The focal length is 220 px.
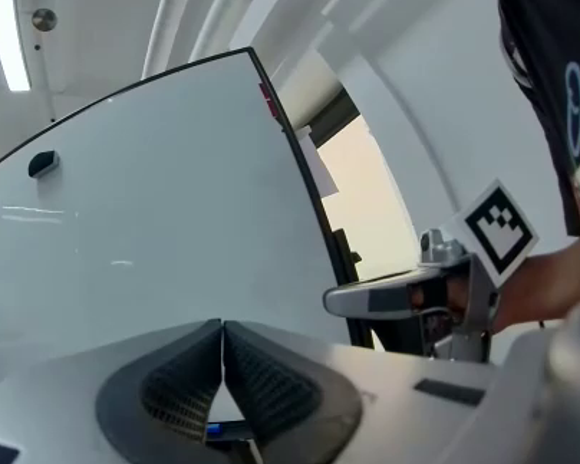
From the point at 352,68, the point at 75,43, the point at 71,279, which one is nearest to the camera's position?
the point at 71,279

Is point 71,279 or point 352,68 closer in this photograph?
point 71,279

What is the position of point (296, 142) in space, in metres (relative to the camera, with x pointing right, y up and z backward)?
(0.020, 0.193, -0.460)

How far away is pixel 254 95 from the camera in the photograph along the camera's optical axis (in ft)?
1.563

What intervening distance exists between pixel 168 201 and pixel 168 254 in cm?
11.6

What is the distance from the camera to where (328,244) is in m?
0.424

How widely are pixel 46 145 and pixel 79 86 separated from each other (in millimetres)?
2171

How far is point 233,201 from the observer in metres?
0.421

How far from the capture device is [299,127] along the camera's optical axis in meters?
1.151

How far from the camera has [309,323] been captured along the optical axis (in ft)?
1.301

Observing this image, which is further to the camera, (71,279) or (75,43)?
(75,43)

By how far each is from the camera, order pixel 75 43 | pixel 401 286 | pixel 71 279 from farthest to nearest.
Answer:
pixel 75 43
pixel 71 279
pixel 401 286

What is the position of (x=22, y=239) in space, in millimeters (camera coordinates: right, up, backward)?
(-764, -45, -324)

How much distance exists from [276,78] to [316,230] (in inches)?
30.51

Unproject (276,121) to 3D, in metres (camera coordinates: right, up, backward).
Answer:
(-0.021, 0.253, -0.466)

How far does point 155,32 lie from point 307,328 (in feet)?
3.510

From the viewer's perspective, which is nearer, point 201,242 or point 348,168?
point 201,242

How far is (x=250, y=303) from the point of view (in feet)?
1.279

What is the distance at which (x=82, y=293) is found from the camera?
342 mm

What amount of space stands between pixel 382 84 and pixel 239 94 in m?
0.413

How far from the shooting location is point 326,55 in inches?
25.39

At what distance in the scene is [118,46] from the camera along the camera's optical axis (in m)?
1.201

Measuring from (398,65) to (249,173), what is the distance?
55.8cm
